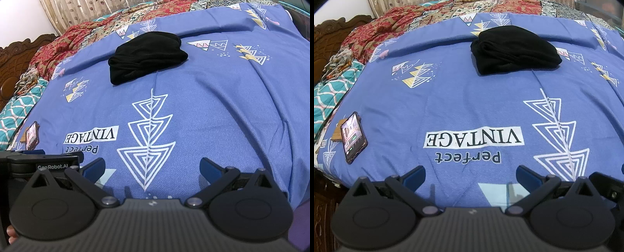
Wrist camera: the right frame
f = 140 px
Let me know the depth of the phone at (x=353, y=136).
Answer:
0.260 m.
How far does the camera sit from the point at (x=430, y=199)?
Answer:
0.180 m.
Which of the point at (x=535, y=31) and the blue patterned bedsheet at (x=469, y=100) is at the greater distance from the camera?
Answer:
The point at (x=535, y=31).
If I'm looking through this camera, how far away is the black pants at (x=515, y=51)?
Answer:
0.289 m.
